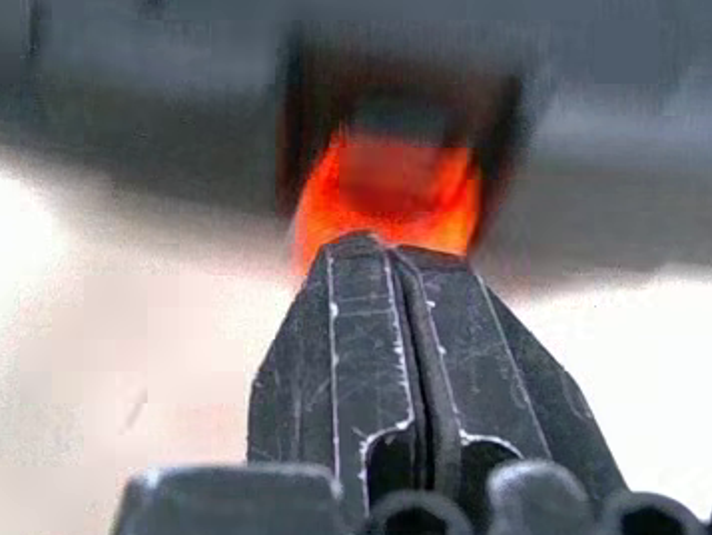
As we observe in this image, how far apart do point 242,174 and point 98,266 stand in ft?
0.130

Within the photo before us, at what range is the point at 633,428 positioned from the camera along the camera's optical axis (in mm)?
143

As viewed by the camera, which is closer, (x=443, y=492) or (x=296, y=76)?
(x=443, y=492)

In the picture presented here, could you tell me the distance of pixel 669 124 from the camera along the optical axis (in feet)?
0.359

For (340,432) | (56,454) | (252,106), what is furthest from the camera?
(56,454)

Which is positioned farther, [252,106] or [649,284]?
[649,284]

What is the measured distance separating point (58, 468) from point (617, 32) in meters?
0.117

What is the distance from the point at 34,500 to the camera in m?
0.141

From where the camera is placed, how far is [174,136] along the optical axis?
0.126 meters

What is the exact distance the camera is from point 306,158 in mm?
132

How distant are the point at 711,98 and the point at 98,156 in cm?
9.7

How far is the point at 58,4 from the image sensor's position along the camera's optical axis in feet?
0.371

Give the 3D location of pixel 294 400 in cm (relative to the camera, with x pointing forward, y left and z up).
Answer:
(6.7, 0.5, -1.1)

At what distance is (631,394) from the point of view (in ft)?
0.473

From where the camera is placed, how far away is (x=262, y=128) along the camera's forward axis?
0.117 metres

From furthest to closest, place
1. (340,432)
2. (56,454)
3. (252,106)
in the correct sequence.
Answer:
1. (56,454)
2. (252,106)
3. (340,432)

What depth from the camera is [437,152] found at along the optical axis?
4.55 inches

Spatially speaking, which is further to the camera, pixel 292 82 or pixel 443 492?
pixel 292 82

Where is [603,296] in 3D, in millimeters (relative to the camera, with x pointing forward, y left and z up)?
(150, -46, -5)

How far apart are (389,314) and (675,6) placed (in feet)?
0.221

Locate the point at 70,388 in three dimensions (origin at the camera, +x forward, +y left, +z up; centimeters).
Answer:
(14.7, 5.3, -2.2)

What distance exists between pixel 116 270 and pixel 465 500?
0.108 meters
